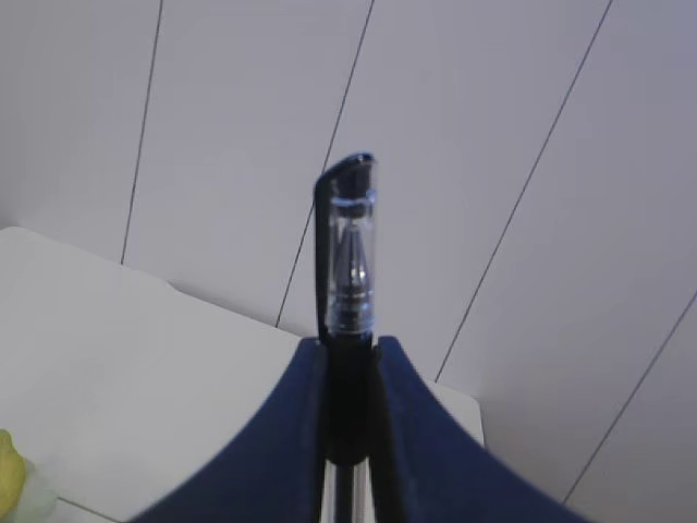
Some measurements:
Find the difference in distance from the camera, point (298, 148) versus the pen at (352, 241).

999 mm

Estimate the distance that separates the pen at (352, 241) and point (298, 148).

1023 mm

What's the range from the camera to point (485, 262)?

1097 mm

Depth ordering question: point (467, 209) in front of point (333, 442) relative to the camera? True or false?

false

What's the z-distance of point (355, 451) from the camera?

119 mm

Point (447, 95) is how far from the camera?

993 mm

